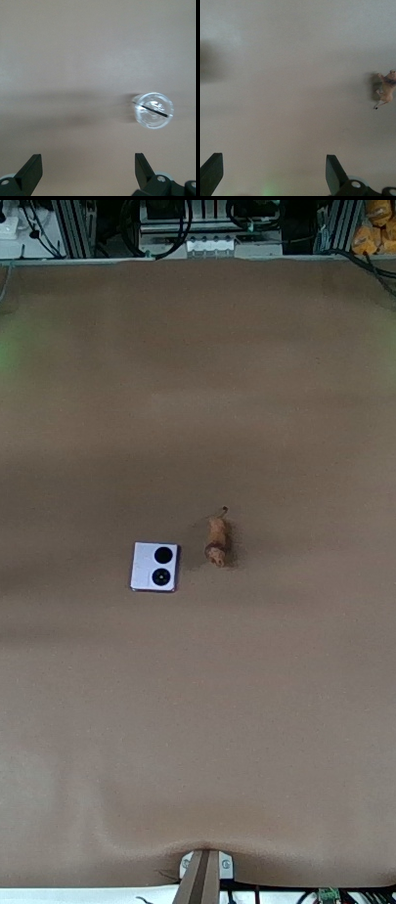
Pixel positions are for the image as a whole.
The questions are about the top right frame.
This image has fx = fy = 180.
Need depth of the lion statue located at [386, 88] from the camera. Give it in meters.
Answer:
Its depth is about 0.497 m.
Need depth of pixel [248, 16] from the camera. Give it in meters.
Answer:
Its depth is about 0.470 m.
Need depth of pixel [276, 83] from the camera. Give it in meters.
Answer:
Its depth is about 0.528 m.
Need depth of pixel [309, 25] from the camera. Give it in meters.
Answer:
Its depth is about 0.484 m.
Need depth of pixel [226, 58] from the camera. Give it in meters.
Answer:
Its depth is about 0.499 m.
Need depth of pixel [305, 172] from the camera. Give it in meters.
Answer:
Its depth is about 0.628 m.
